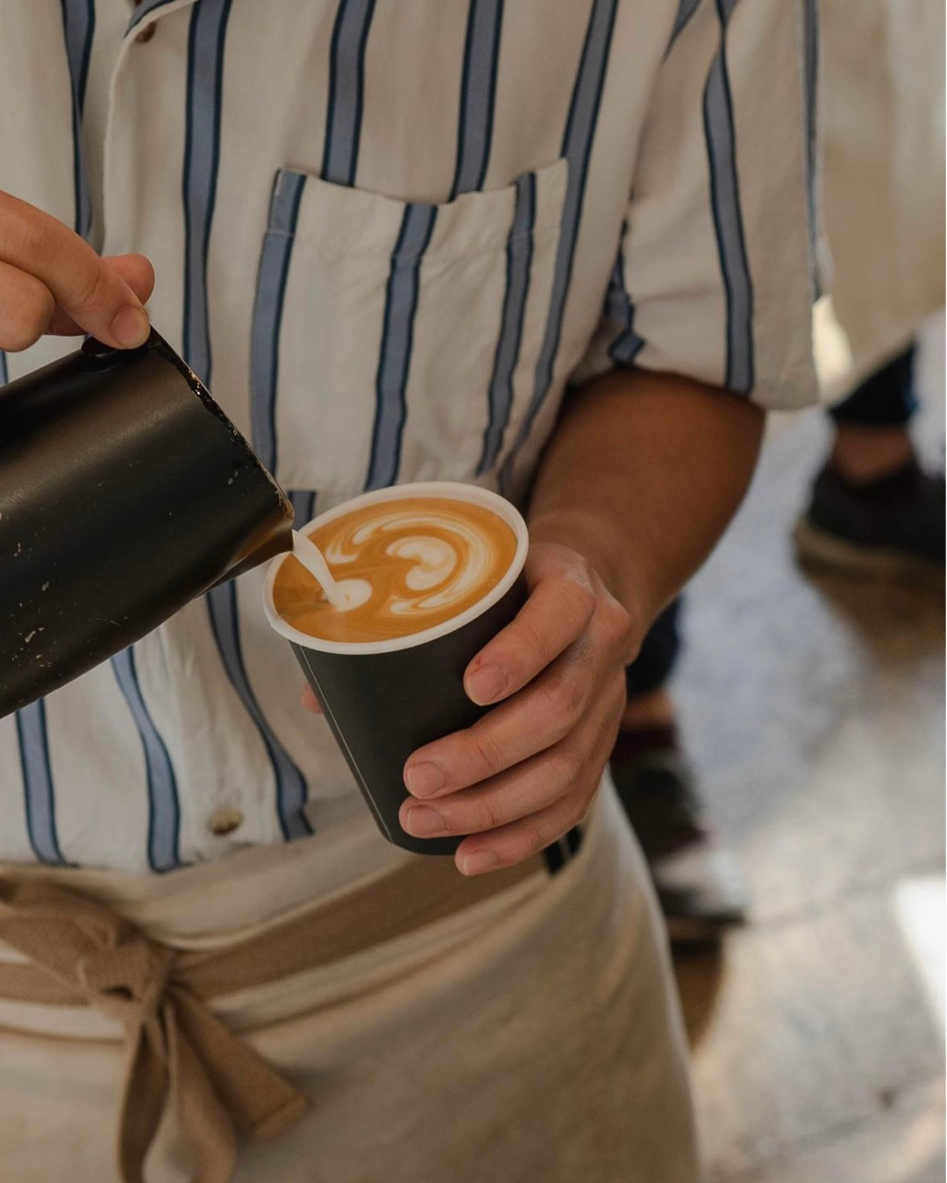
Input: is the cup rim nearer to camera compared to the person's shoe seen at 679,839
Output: Yes
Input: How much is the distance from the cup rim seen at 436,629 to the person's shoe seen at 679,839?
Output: 0.876 m
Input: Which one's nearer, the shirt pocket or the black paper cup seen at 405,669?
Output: The black paper cup
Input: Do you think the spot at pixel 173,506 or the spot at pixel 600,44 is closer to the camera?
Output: The spot at pixel 173,506
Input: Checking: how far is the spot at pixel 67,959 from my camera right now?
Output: 0.802 m
